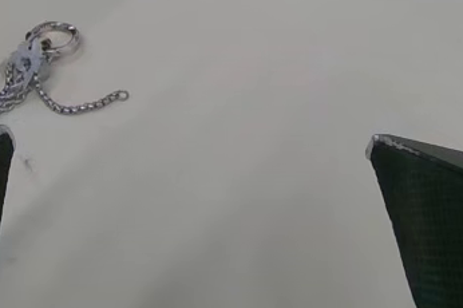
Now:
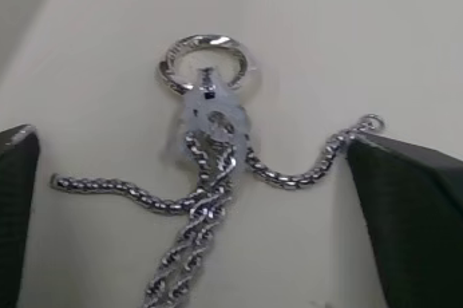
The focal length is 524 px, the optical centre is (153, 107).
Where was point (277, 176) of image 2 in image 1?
[47, 100]
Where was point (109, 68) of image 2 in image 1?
[6, 26]
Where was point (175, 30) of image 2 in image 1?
[55, 17]
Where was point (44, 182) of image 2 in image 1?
out of view
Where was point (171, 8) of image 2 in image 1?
[62, 5]
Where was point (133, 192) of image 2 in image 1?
out of view
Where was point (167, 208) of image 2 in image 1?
out of view
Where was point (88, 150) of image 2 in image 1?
out of view
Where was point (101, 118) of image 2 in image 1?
out of view
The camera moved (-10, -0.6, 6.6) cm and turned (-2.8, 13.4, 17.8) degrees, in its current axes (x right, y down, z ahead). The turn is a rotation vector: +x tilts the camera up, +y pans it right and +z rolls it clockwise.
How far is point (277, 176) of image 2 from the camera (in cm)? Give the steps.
In image 1: (47, 100)
Lens distortion: small
Without the rotation = (47, 100) rotated by (2.8, -13.4, -17.8) degrees = (-88, 128)
Shift in x = -88 - 277 = -365 px
Pixels from centre = -88 - 153 = -241 px
Depth = (focal length * move right - pixels from centre * move ahead) / shift = (524 * (-10) - (-241) * 6.6) / (-365) = (-5240 - (-1590.6)) / (-365) = -3649.4 / (-365) = 10.0 cm
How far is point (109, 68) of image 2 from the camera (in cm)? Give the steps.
In image 1: (6, 26)
Lens distortion: small
Without the rotation = (6, 26) rotated by (2.8, -13.4, -17.8) degrees = (-163, 65)
Shift in x = -163 - 109 = -272 px
Pixels from centre = -163 - 153 = -316 px
Depth = (focal length * move right - pixels from centre * move ahead) / shift = (524 * (-10) - (-316) * 6.6) / (-272) = (-5240 - (-2085.6)) / (-272) = -3154.4 / (-272) = 11.6 cm
